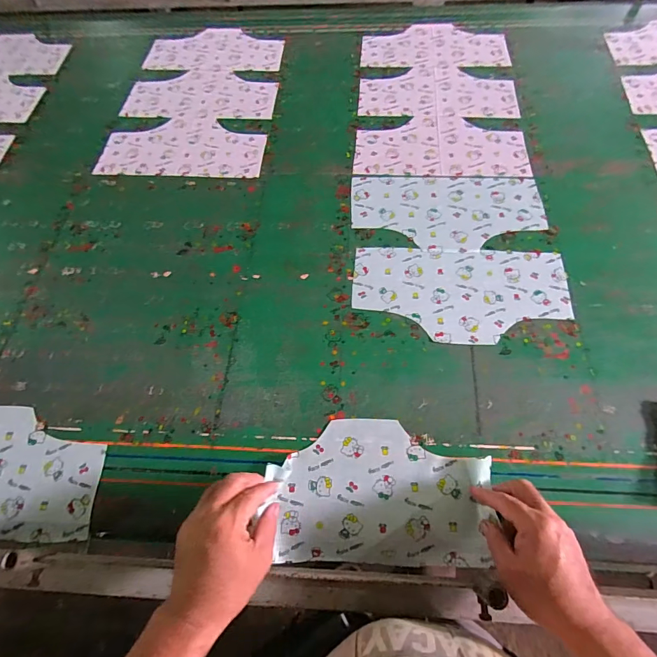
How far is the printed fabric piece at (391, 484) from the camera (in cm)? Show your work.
Opposite edges: (258, 511), (495, 515)
Physical size: about 29.7 cm
Size in pixels = sqrt((495 - 258)^2 + (515 - 511)^2) = 237 px
Focal length: about 390 px
Distance = focal length * physical size / size in pixels = 390 * 29.7 / 237 = 48.9 cm
